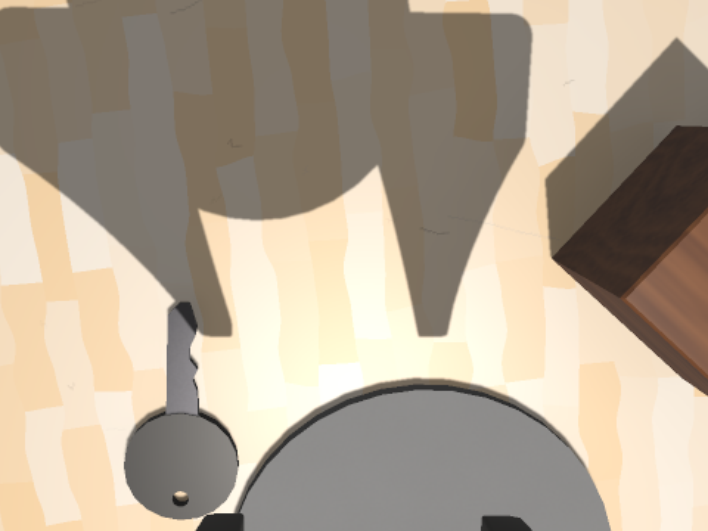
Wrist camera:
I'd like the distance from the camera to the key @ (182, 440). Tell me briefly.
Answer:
Close to 18.8 centimetres.
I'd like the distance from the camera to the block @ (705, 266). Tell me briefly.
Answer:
Close to 14.7 centimetres.
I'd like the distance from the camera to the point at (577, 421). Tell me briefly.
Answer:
Close to 19.6 centimetres.
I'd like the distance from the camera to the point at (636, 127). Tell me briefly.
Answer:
Close to 18.4 centimetres.
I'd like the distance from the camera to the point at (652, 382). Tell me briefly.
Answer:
Close to 19.6 centimetres.
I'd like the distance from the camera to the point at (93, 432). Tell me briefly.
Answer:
Close to 18.9 centimetres.
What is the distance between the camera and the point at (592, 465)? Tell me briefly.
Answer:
Looks like 19.9 centimetres.
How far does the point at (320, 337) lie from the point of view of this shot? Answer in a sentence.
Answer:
It's about 18.8 centimetres away.
